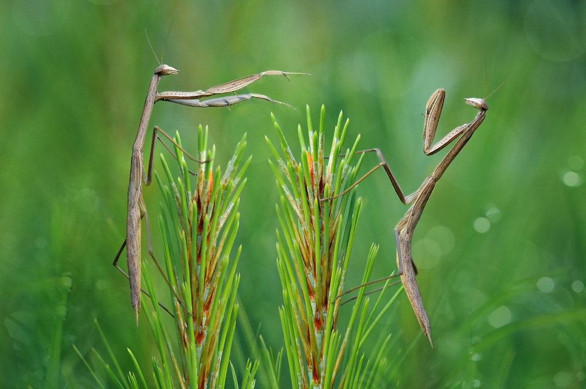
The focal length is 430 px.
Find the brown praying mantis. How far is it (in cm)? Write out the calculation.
Position in the image: (422, 194)
Endpoints: (432, 346), (443, 91)
Size in pixels = sqrt((443 - 432)**2 + (346 - 91)**2) = 255 px
Physical size ~ 8.0 cm
Depth = focal length * physical size / size in pixels = 430 * 8.0 / 255 = 13.5 cm
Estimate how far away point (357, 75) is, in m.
0.160
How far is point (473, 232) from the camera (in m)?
0.133
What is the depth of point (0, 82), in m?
0.147
